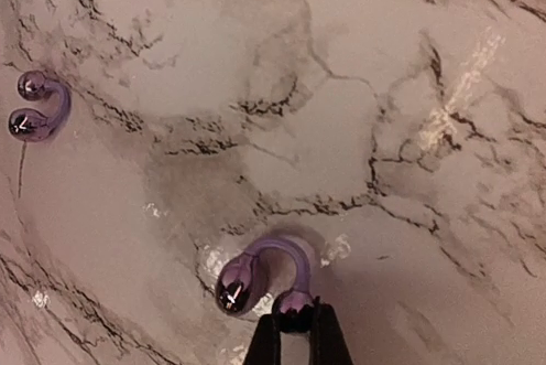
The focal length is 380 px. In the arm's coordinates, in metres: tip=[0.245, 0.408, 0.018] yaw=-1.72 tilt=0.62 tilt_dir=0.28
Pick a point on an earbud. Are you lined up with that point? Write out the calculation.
Earbud: pixel (29, 124)
Spot straight below the gripper: (284, 330)
Offset right in the image: about -0.101 m
Offset up in the image: about 0.062 m
Image right, in the arm's axes = (cos(yaw), sin(yaw)) = (cos(-1.72), sin(-1.72)) = (-0.149, -0.989)
Image up, in the arm's axes = (-sin(yaw), cos(yaw)) = (0.989, -0.149)
Move = offset right * image right + offset up * image up = -0.101 * (-0.149, -0.989) + 0.062 * (0.989, -0.149) = (0.076, 0.091) m
Target = tip + move = (0.245, 0.408) + (0.076, 0.091) = (0.321, 0.499) m
Length of the move = sqrt(0.076^2 + 0.091^2) = 0.119 m
Lined up (within 0.02 m)? 0.119 >= 0.02, so no
